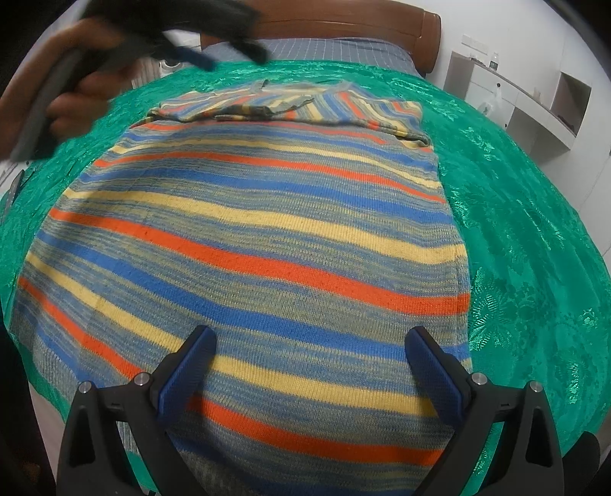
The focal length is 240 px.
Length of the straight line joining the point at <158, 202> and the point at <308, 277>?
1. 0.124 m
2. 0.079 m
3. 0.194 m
1
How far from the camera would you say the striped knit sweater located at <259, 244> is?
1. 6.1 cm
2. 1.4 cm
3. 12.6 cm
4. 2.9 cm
3
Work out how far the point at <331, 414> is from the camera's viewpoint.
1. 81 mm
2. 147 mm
1
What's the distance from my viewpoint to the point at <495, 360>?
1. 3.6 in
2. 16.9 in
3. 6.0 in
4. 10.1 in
1
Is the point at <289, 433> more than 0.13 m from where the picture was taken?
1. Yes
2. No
2
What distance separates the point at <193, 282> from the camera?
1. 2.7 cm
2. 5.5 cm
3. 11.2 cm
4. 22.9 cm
3
